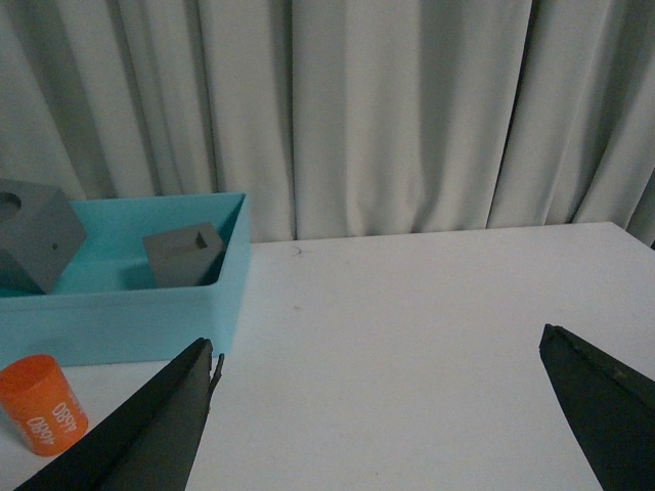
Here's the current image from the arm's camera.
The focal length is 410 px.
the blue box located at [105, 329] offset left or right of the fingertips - Left 23.9 centimetres
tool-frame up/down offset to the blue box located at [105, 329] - Down 21.2 centimetres
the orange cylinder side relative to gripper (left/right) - Left
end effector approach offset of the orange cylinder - 14.7 centimetres
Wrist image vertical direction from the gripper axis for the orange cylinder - Down
